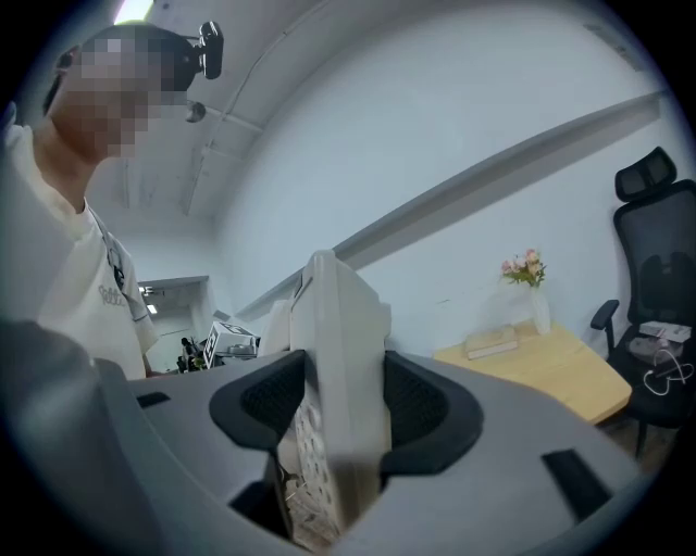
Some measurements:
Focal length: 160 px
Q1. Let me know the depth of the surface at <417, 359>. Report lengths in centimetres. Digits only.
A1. 7.6

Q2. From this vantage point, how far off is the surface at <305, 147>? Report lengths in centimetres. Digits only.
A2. 101.1

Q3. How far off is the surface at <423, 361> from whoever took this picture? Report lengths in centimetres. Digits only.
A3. 7.4

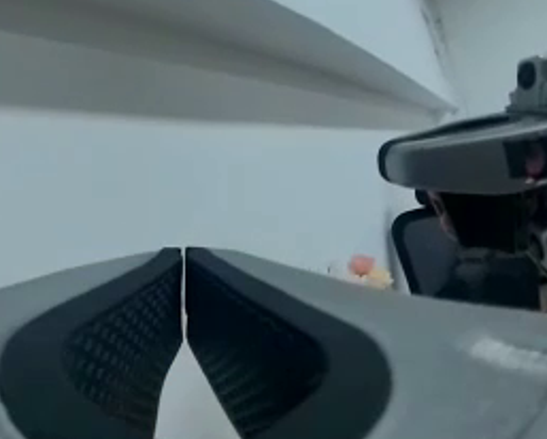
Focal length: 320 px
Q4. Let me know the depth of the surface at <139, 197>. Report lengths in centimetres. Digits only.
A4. 42.7

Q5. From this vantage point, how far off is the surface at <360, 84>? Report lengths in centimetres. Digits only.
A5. 110.4

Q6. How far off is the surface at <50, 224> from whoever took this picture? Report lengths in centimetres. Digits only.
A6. 33.0

